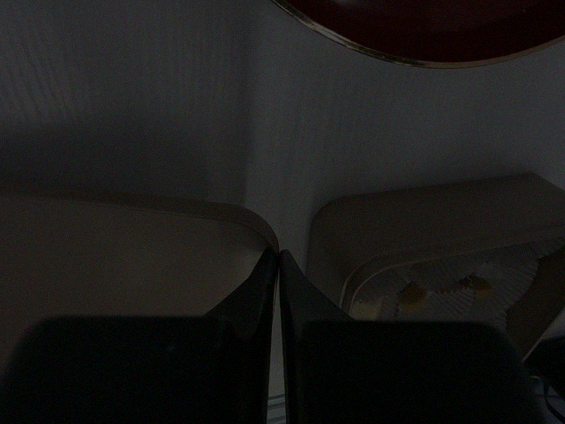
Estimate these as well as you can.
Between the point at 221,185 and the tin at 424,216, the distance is 12 centimetres.
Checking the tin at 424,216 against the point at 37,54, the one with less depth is the point at 37,54.
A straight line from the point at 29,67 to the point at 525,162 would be 28 centimetres long.
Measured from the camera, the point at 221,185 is 18 centimetres away.
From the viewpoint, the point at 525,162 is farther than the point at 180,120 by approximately 8 centimetres.
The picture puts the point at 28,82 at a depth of 13 centimetres.
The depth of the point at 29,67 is 13 centimetres.
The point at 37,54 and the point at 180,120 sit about 6 centimetres from each other.
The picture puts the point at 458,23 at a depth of 16 centimetres.
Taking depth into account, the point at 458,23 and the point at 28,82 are 19 centimetres apart.
